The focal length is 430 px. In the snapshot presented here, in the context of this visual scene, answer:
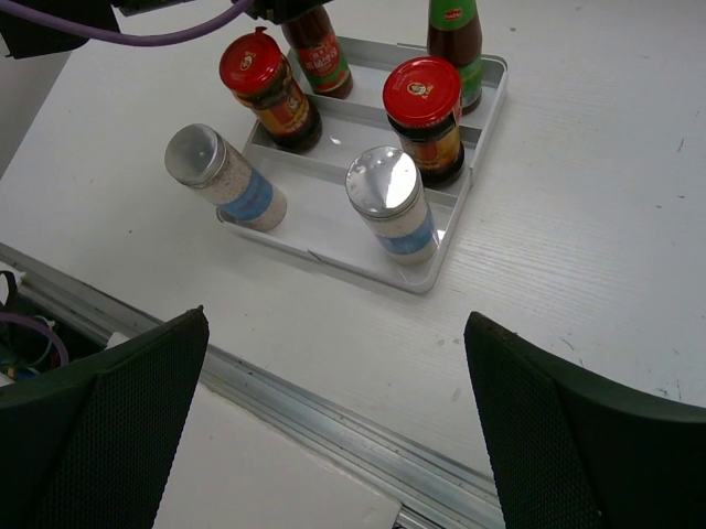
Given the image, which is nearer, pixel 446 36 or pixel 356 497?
pixel 446 36

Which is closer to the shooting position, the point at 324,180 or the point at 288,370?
the point at 288,370

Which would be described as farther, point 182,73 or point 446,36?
point 182,73

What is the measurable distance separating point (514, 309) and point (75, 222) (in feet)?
2.018

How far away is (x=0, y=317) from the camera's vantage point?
1.656 feet

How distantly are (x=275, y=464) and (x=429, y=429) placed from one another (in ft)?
0.545

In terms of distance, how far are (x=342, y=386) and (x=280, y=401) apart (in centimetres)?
7.3

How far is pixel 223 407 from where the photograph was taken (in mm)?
483

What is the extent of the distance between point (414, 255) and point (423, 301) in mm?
55

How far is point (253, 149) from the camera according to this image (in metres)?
0.535

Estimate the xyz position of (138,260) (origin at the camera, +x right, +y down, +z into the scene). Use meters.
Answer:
(-0.289, -0.014, 0.578)

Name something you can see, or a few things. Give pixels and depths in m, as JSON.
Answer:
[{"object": "tray", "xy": [331, 237], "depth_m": 0.501}]

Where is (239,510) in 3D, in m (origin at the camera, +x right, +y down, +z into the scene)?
(-0.119, 0.251, 0.449)

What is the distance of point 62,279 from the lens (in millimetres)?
613

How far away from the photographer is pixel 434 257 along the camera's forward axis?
461 millimetres

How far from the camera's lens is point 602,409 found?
0.224ft

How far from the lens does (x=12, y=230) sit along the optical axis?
2.186ft

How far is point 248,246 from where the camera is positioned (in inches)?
21.03
